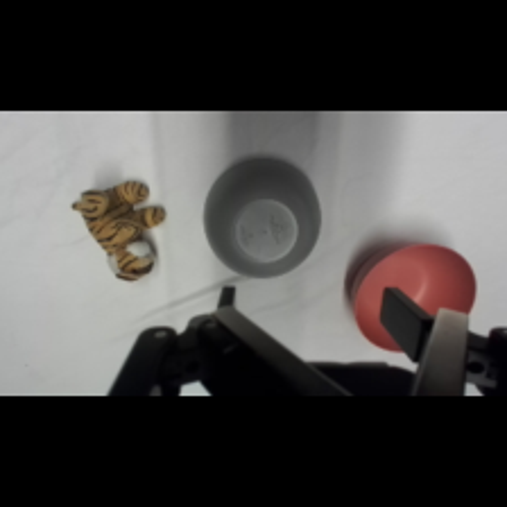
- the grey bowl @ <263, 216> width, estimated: 0.159 m.
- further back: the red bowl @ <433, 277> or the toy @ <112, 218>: The red bowl.
